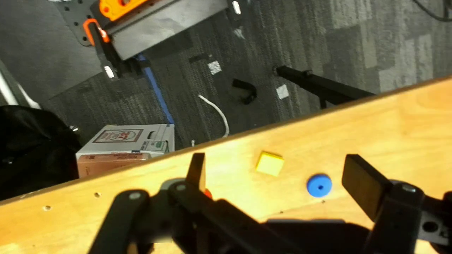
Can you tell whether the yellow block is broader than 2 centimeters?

yes

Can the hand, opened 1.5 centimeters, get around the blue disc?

no

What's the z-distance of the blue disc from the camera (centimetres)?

38.5 centimeters

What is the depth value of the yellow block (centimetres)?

36.8 centimeters

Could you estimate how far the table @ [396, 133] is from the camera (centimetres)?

37.1 centimeters

